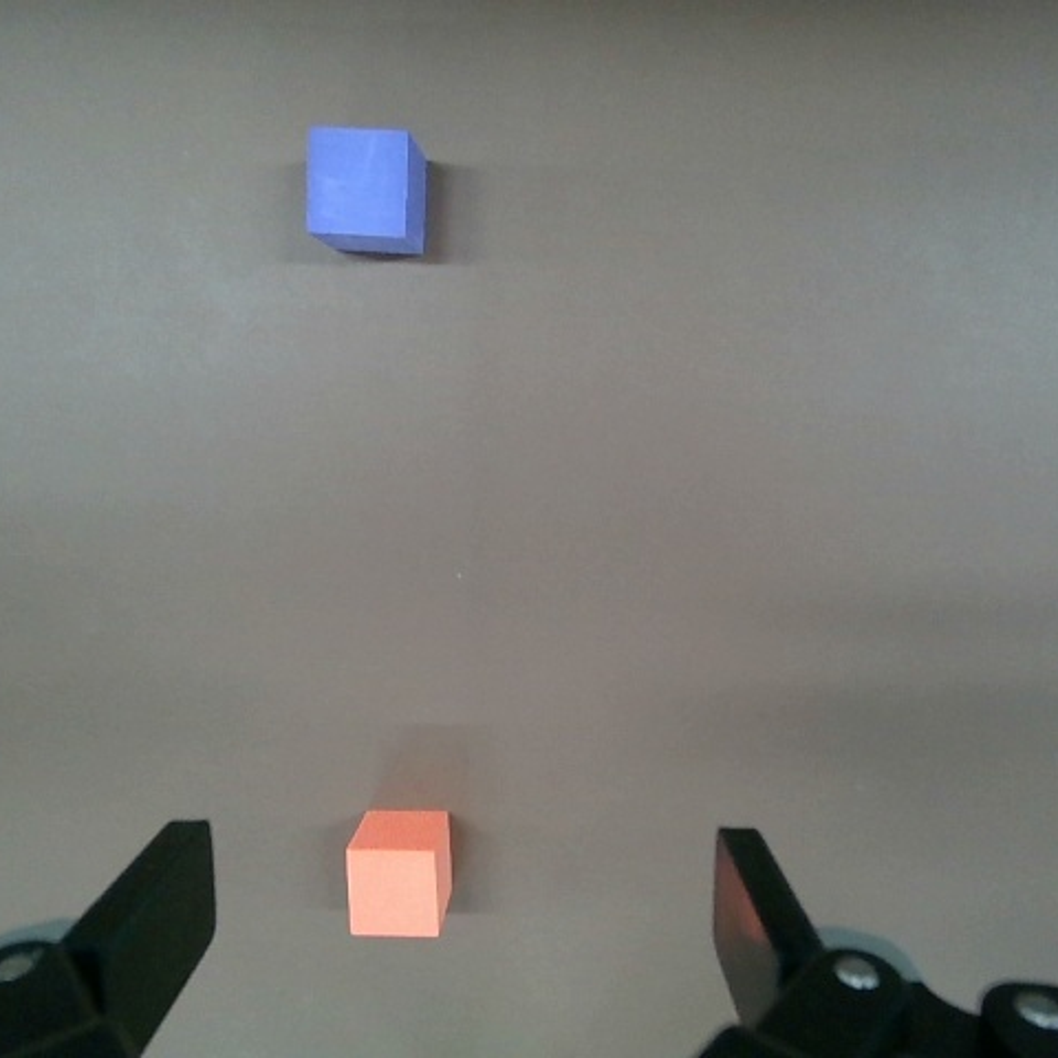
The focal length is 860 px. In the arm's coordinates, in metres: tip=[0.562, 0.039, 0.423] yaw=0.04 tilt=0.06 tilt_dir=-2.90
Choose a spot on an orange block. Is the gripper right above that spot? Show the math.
Orange block: pixel (402, 871)
Where the gripper would land: (544, 540)
Gap right in the image ≈ -0.095 m
Gap up in the image ≈ -0.215 m
Image right, in the arm's axes = (cos(yaw), sin(yaw)) = (cos(0.04), sin(0.04)) = (0.999, 0.040)
Image up, in the arm's axes = (-sin(yaw), cos(yaw)) = (-0.040, 0.999)
Move = gap right · image right + gap up · image up = -0.095 · (0.999, 0.040) + (-0.215) · (-0.040, 0.999) = (-0.086, -0.219) m
Goal = tip + move = (0.562, 0.039) + (-0.086, -0.219) = (0.476, -0.180) m
Distance to move = √((-0.086)² + (-0.219)²) = 0.235 m
Lined up (within 0.02 m)? 0.235 ≥ 0.02, so no
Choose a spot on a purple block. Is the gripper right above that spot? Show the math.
Purple block: pixel (360, 190)
Where the gripper would land: (544, 540)
Gap right in the image ≈ -0.103 m
Gap up in the image ≈ 0.216 m
Image right, in the arm's axes = (cos(yaw), sin(yaw)) = (cos(0.04), sin(0.04)) = (0.999, 0.040)
Image up, in the arm's axes = (-sin(yaw), cos(yaw)) = (-0.040, 0.999)
Move = gap right · image right + gap up · image up = -0.103 · (0.999, 0.040) + 0.216 · (-0.040, 0.999) = (-0.112, 0.212) m
Goal = tip + move = (0.562, 0.039) + (-0.112, 0.212) = (0.450, 0.251) m
Distance to move = √((-0.112)² + 0.212²) = 0.240 m
Lined up (within 0.02 m)? 0.240 ≥ 0.02, so no
